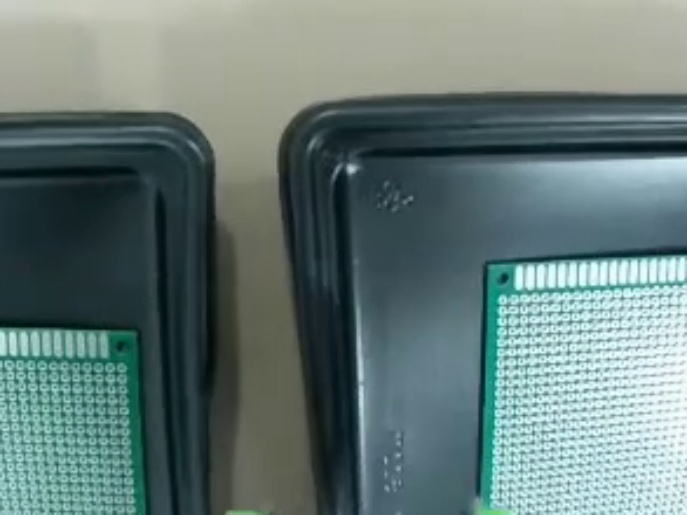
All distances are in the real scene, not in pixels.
how far between pixel <268, 62> and pixel <50, 76>
Answer in a sentence.
Answer: I'd say 4.5 cm.
Checking: how far is pixel <287, 364> from my camera right now? Tell me briefly.
Answer: Somewhere near 18.7 cm.
I need the actual distance from pixel <287, 364> to pixel <169, 359>, not the on-screen one. Answer in a sentence.
Answer: That's roughly 3.6 cm.
Find the distance between pixel <594, 127> and the camera. Tell me briefly.
Answer: Estimated at 14.7 cm.
